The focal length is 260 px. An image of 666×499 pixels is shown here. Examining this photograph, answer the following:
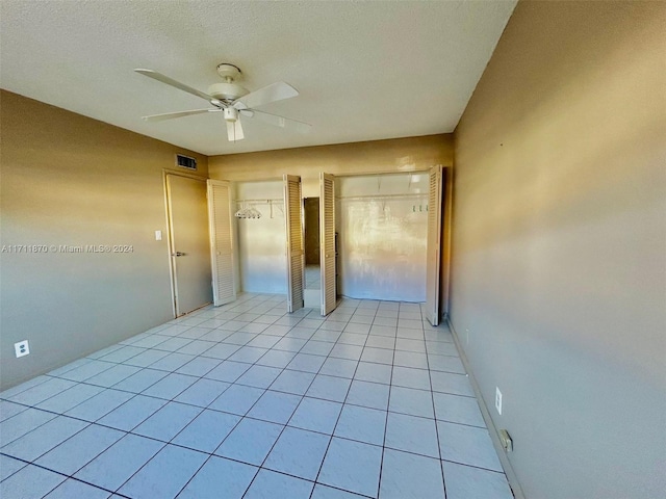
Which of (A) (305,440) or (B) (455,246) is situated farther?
(B) (455,246)

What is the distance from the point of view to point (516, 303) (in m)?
1.40

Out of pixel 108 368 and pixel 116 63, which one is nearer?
pixel 116 63

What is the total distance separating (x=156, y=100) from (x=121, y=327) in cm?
263

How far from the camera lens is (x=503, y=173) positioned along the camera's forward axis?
1.63m

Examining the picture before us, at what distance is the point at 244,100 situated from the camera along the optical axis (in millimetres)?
1886

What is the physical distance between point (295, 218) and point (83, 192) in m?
2.45

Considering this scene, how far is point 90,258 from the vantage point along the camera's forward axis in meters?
2.88

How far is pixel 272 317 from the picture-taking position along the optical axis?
12.9 ft

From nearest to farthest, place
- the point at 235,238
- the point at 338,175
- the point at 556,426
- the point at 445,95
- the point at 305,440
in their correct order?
the point at 556,426, the point at 305,440, the point at 445,95, the point at 338,175, the point at 235,238

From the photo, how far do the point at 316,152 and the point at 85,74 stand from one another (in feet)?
8.82

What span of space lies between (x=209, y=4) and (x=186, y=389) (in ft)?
8.95

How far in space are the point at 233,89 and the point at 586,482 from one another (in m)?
2.64

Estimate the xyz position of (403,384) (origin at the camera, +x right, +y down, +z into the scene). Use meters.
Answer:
(0.61, 1.18, 2.29)

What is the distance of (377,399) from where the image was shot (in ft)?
6.88

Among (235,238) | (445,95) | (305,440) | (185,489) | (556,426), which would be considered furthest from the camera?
(235,238)

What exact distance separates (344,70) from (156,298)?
367cm

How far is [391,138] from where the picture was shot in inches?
150

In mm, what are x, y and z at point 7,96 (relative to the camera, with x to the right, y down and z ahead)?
(-2807, -1325, 2262)

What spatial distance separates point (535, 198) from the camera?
1.21 meters

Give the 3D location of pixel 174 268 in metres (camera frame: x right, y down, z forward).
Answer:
(-2.36, 0.29, 3.90)

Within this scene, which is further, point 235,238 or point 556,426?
point 235,238

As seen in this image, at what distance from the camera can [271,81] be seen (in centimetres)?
217
